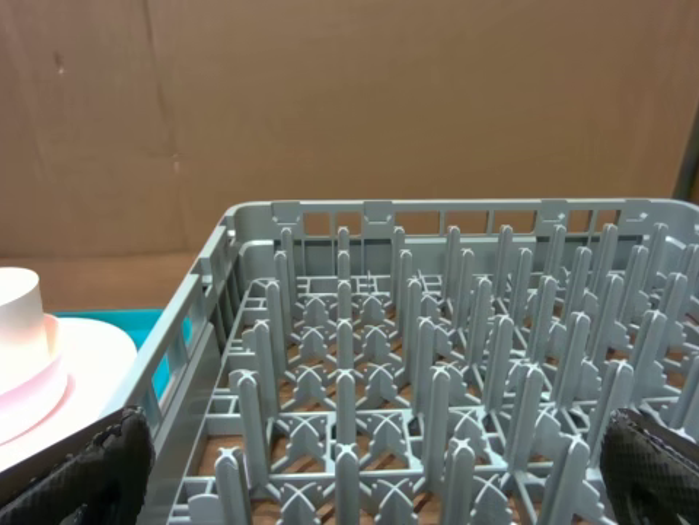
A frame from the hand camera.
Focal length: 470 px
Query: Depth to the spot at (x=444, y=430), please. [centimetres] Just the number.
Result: 26.5
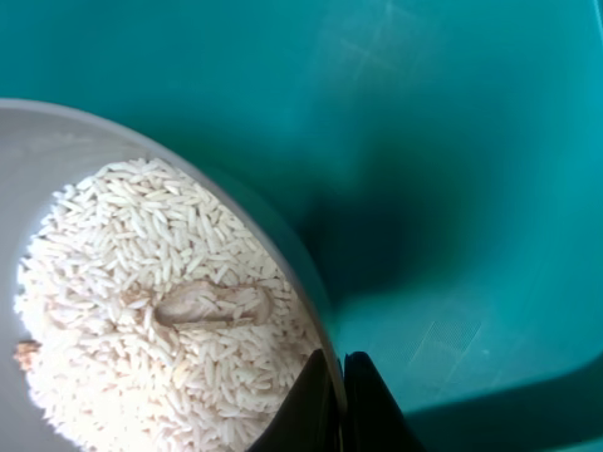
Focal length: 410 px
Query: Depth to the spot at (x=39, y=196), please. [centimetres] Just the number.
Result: 10.7
